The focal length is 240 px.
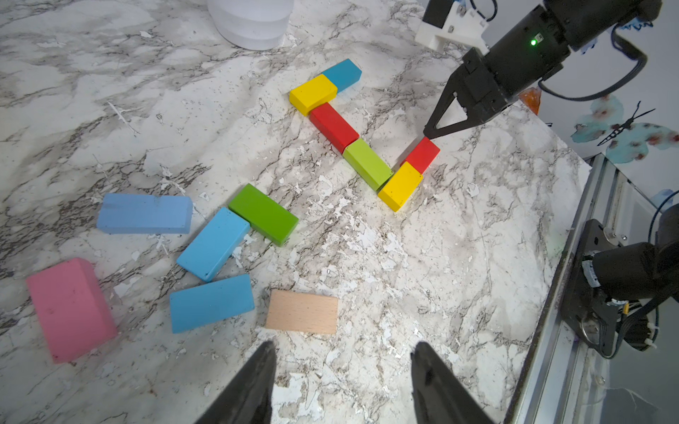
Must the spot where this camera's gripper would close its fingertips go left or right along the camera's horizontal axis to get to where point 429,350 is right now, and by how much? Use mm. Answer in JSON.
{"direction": "right", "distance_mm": 30}

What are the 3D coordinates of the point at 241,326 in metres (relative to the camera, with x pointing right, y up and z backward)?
(-0.085, -0.087, -0.200)

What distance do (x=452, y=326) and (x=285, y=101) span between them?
318 mm

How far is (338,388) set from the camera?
0.203 metres

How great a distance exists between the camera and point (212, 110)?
270mm

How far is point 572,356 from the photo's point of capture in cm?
28.6

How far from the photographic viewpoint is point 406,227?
28.8 centimetres

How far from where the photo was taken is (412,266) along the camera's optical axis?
269mm

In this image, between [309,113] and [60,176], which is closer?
[60,176]

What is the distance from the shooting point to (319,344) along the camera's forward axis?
0.211 metres

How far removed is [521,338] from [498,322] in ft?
0.109

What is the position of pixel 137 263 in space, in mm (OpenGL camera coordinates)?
(-169, -37, -196)

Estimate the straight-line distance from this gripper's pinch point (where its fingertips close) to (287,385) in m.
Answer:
0.134

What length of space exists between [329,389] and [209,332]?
0.109 metres

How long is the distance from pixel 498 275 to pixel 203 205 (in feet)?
1.144

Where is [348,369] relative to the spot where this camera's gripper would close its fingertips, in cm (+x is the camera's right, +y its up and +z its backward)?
(0.5, -7.6, -11.5)

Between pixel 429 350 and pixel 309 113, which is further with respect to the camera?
pixel 309 113

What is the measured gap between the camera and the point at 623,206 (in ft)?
1.483

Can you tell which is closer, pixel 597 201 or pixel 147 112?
pixel 147 112

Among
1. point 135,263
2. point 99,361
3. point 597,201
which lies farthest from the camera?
point 597,201

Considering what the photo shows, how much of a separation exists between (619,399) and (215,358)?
450 mm

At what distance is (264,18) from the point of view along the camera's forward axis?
0.284 metres

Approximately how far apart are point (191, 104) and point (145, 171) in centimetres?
8.8

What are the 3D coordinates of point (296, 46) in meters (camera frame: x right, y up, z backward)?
(-0.068, 0.234, -0.351)

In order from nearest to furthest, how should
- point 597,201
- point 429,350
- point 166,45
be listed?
point 429,350
point 166,45
point 597,201

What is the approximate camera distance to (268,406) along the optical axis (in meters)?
0.088

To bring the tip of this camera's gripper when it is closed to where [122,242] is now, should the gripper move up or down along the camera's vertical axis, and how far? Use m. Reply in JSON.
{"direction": "up", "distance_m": 0.030}
